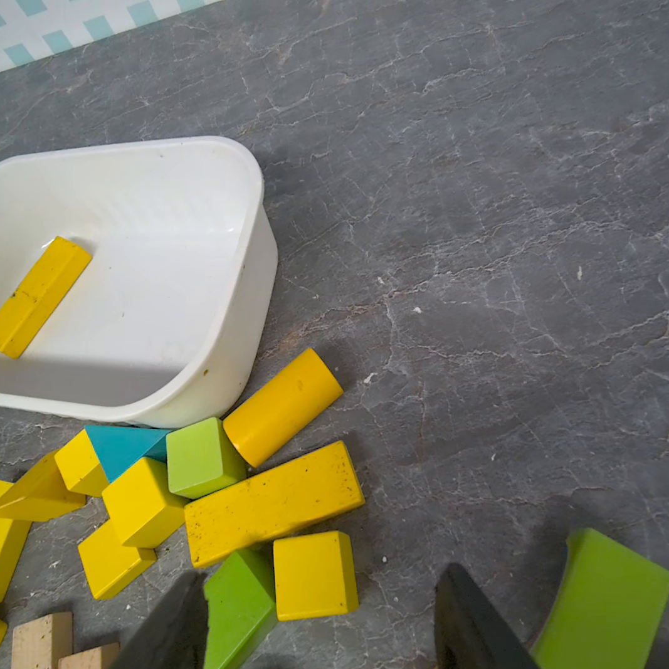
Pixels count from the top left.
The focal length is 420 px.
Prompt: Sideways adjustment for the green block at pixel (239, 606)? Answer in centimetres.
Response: It comes to 3.4 centimetres to the left.

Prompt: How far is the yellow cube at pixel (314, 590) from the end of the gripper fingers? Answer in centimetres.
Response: Looks like 8.8 centimetres.

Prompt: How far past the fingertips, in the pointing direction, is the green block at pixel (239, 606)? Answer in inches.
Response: Approx. 2.2 inches.

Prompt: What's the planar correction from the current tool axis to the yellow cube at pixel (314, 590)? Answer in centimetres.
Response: Go 0.1 centimetres to the left and 6.9 centimetres down.

